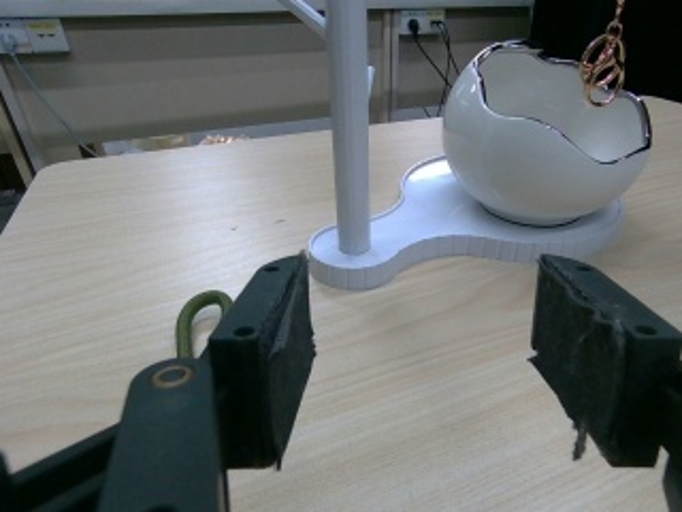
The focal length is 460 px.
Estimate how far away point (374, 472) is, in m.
0.18
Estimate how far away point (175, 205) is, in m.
0.37
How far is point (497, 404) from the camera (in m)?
0.20
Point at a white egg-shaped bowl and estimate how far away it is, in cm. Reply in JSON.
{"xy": [546, 154], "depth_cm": 26.1}
